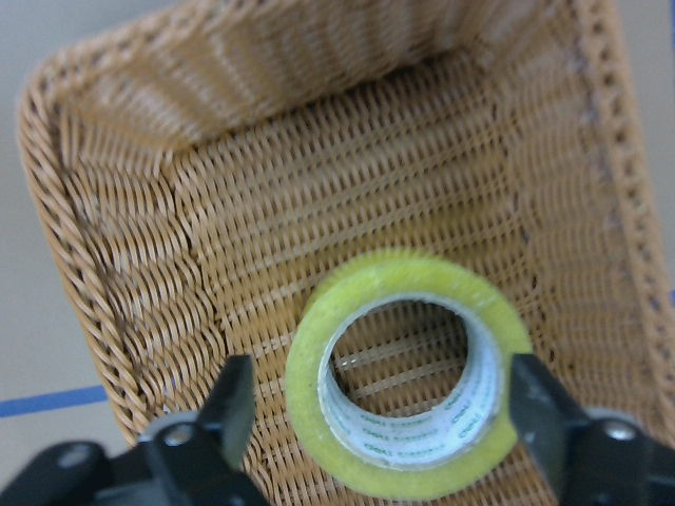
The camera depth at point (595, 177) is 21.7 cm.
Point (187, 187) appears at a camera distance of 26.2 cm.
Looking through the camera, point (36, 269) is about 26.9 cm away.
